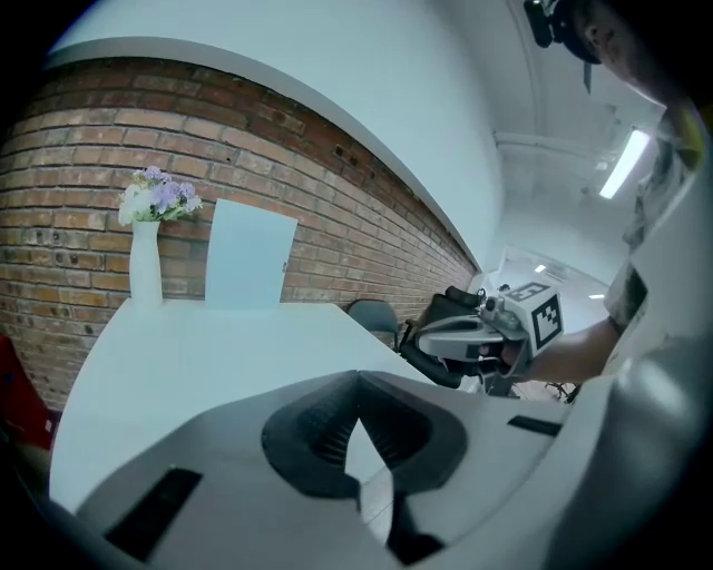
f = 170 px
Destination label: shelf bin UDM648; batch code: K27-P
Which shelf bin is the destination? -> Shelf bin UDM648
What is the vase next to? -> The vase is next to an upright pale-blue panel on the table.
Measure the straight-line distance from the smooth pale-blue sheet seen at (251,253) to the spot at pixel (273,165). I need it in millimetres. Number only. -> 297
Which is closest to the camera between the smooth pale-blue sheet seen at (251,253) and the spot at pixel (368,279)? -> smooth pale-blue sheet seen at (251,253)
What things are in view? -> A white table, a vase of flowers, a pale-blue panel, a brick wall, a dark chair, a person and gripper devices are in view.
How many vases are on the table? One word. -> One
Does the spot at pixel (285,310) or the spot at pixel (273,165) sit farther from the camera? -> spot at pixel (285,310)
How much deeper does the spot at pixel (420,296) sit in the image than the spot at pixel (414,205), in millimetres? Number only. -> 530
